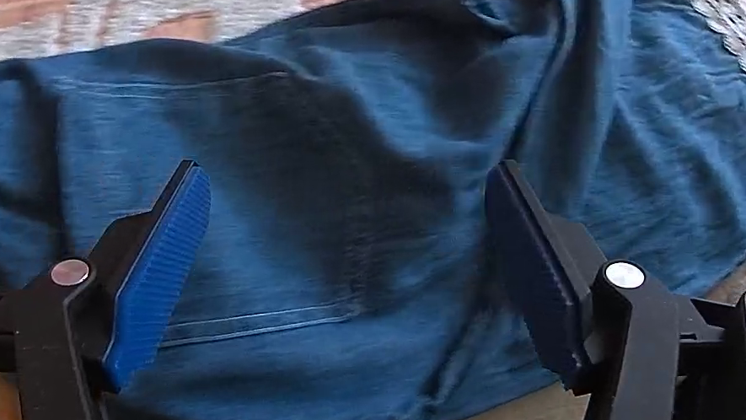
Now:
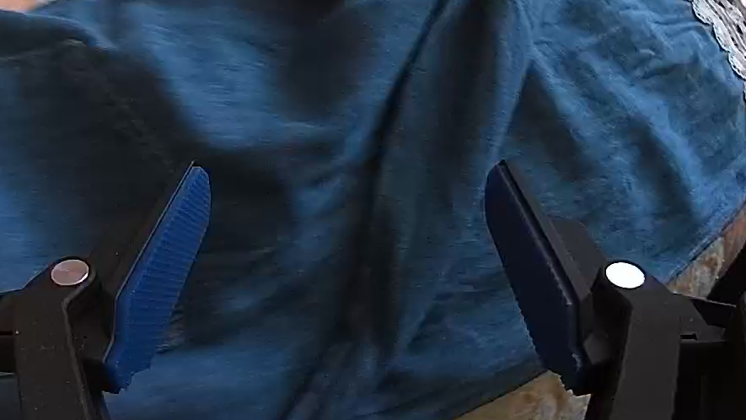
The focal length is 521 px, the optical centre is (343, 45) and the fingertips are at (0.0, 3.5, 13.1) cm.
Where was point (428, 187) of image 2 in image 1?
[546, 193]
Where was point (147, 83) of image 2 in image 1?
[347, 108]
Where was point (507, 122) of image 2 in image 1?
[601, 147]
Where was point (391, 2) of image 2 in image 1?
[520, 53]
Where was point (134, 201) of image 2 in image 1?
[328, 200]
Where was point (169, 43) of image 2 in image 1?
[358, 78]
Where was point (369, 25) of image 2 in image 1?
[506, 70]
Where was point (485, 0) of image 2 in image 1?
[584, 54]
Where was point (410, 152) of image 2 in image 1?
[532, 166]
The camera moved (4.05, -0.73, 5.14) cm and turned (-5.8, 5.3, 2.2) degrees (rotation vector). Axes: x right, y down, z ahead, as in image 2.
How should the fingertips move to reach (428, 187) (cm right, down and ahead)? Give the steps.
Match in image 1: (546, 193)
Lens distortion: too large to triangulate
Depth ≈ 16.0 cm
Right of the camera ≈ 2.7 cm
Down from the camera ≈ 4.5 cm
Offset = (right, down, depth) - fingertips = (2.7, 4.5, 16.0) - (0.0, 3.5, 13.1) = (2.7, 1.0, 2.9) cm
Between the fingers? no
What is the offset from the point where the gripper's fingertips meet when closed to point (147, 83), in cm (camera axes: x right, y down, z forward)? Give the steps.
Match in image 1: (347, 108)
Lens distortion: small
Without the rotation = (347, 108) rotated by (5.8, -5.3, -2.2) degrees = (300, 56)
Parallax in x = 300 - 147 = 153 px
Pixels from centre = 300 - 343 = -43 px
Depth = (focal length · move right - pixels from centre · move ahead) / parallax = (521 · 4.05 - (-43) · 5.14) / 153 = (2110.05 - (-221.02)) / 153 = 2331.07 / 153 = 15.2 cm
Right of the camera ≈ -6.0 cm
Down from the camera ≈ 1.2 cm
Offset = (right, down, depth) - fingertips = (-6.0, 1.2, 15.2) - (0.0, 3.5, 13.1) = (-6.0, -2.3, 2.1) cm
Between the fingers? no
